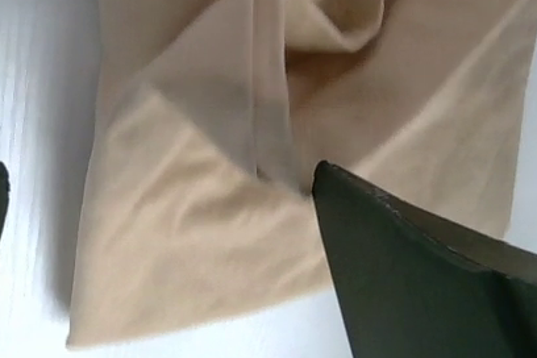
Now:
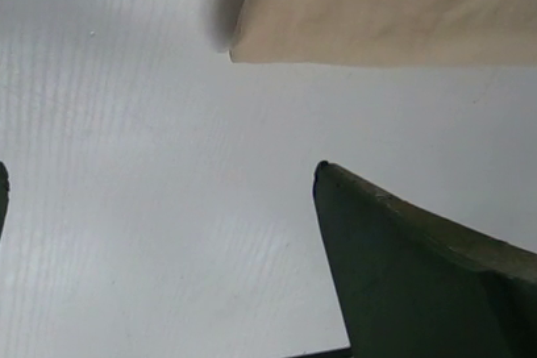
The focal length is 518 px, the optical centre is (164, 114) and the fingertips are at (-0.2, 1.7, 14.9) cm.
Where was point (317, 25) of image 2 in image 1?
[142, 322]
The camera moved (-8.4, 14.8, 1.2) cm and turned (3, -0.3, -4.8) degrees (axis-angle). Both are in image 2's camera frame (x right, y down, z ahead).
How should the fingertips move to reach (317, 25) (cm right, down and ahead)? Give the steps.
Match in image 1: (142, 322)
Lens distortion: small
Corrected for the turn = (142, 322) rotated by (-3, 0.3, 4.8) degrees = (125, 352)
Shift in y = 352 − 25 = 327 px
Pixels from centre = 352 − 114 = 238 px
Depth = (focal length × move down − pixels from centre × move ahead) ÷ shift = (518 × 14.8 − 238 × 1.2) ÷ 327 = (7666.4 − 285.6) ÷ 327 = 7380.8 ÷ 327 = 22.6 cm
Right of the camera = (x − centre x) × depth ÷ focal length = (317 − 164) × 22.6 ÷ 518 = 6.7 cm
Down from the camera = (y − centre y) × depth ÷ focal length = (25 − 114) × 22.6 ÷ 518 = -3.9 cm
From the fingertips = (right, down, depth) − fingertips = (6.7, -3.9, 22.6) − (-0.2, 1.7, 14.9) = (6.9, -5.6, 7.7) cm
Is that point where the fingertips would close? no
